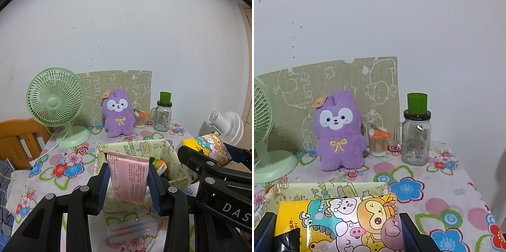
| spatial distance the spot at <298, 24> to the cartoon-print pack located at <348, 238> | 589 millimeters |
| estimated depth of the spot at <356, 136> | 511 millimeters |
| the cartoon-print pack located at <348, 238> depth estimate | 85 millimeters |
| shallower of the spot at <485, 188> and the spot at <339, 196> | The spot at <339, 196> |
